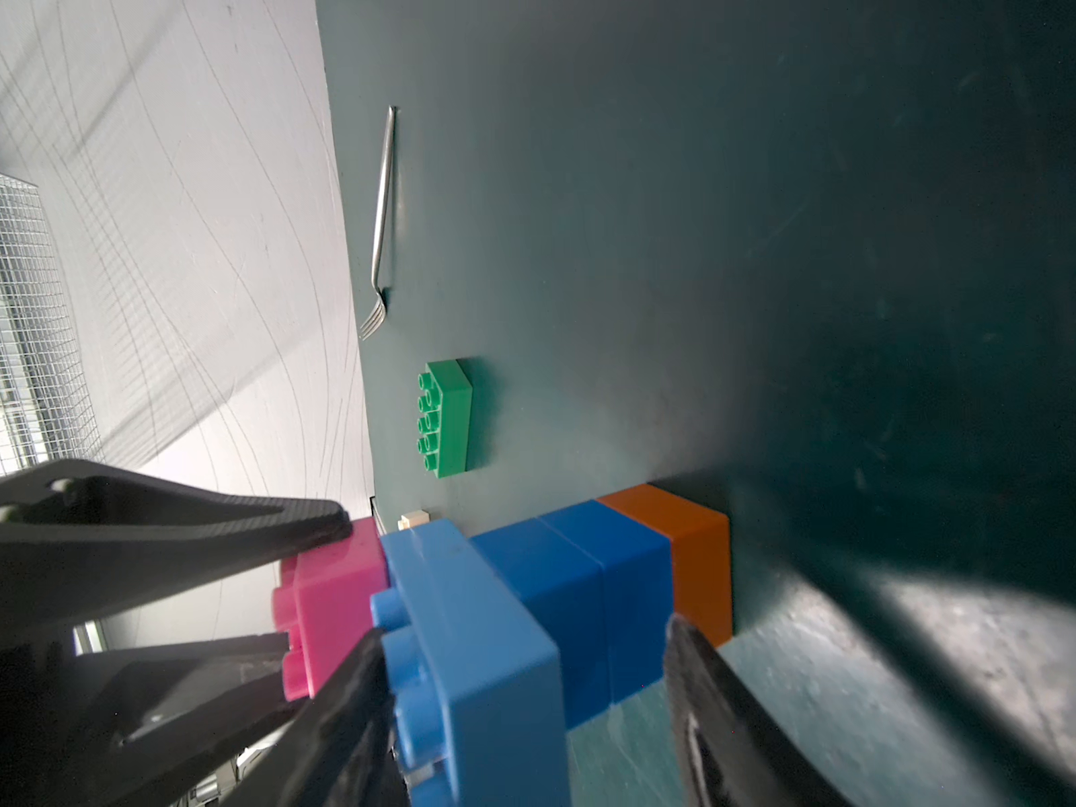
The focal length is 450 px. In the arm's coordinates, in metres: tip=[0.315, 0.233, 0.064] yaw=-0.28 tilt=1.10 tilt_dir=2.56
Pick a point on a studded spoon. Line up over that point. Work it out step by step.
Studded spoon: pixel (384, 189)
Going straight down, the gripper lands at: (710, 580)
Offset right in the image ≈ -0.343 m
Offset up in the image ≈ 0.153 m
Image right, in the arm's axes = (cos(yaw), sin(yaw)) = (cos(-0.28), sin(-0.28)) = (0.961, -0.276)
Image up, in the arm's axes = (-sin(yaw), cos(yaw)) = (0.276, 0.961)
Move = offset right × image right + offset up × image up = -0.343 × (0.961, -0.276) + 0.153 × (0.276, 0.961) = (-0.287, 0.242) m
Goal = tip + move = (0.315, 0.233) + (-0.287, 0.242) = (0.028, 0.475) m
Distance to move = √((-0.287)² + 0.242²) = 0.375 m
Already lined up (within 0.02 m)? 0.375 ≥ 0.02, so no
